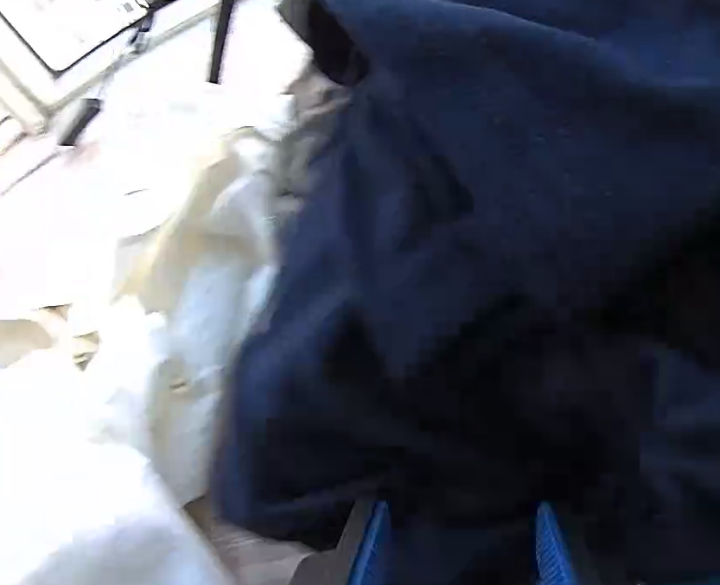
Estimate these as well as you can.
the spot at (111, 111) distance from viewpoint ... 480 mm
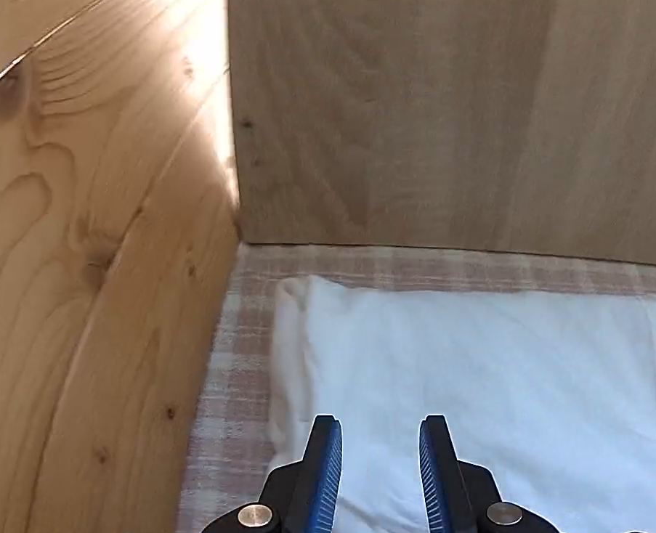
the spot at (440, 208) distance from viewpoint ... 234 mm
